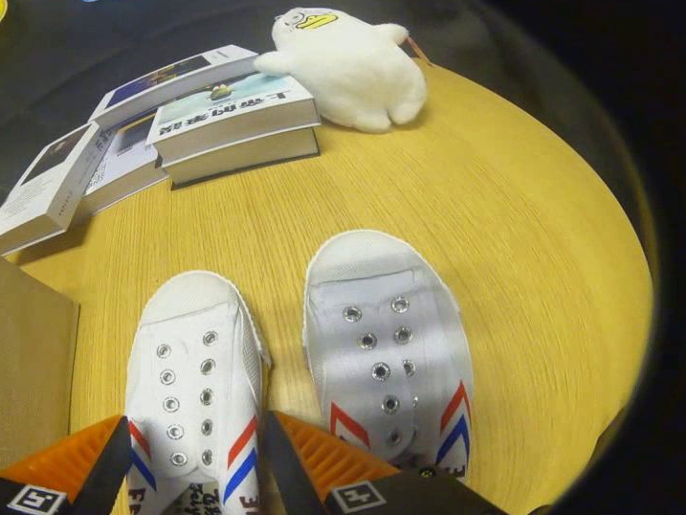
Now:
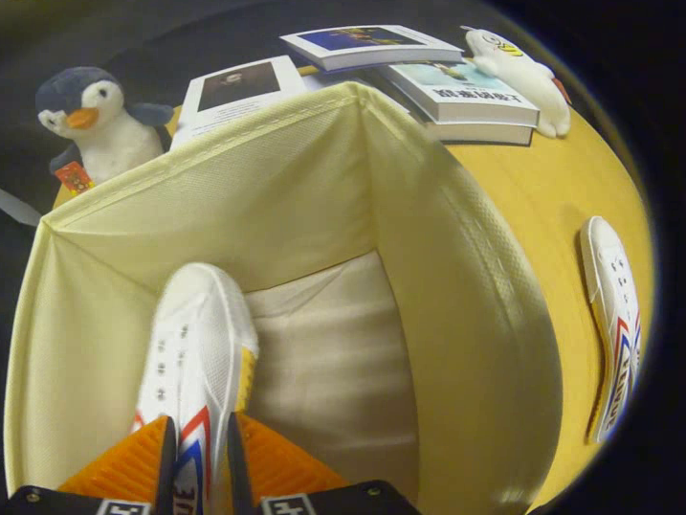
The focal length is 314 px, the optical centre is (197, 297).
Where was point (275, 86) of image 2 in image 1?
[66, 157]
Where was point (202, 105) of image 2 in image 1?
[26, 178]
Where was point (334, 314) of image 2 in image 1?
hidden
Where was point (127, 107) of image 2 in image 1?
out of view
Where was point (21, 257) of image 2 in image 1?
out of view
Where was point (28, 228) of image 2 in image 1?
out of view
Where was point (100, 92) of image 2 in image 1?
out of view
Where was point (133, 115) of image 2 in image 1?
out of view
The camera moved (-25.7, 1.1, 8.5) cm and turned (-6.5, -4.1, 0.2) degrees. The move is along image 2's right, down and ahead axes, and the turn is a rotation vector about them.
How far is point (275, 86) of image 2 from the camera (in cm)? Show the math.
Match in image 1: (66, 157)
Lens distortion: too large to triangulate
Depth by eye ≈ 28.5 cm
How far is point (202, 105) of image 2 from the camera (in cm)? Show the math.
Match in image 1: (26, 178)
Lens distortion: too large to triangulate
Depth by eye ≈ 33.0 cm
